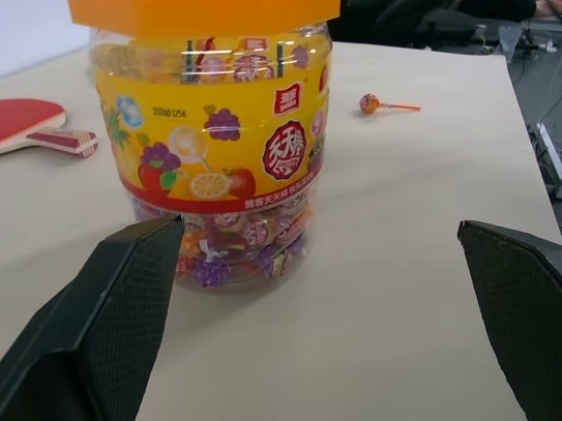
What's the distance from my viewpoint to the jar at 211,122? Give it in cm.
19.7
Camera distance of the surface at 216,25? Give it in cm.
17.4
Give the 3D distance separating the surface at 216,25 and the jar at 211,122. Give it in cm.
4.4
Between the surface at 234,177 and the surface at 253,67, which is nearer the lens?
surface at 253,67
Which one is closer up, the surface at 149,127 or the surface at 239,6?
surface at 239,6
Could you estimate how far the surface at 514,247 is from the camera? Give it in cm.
7.7
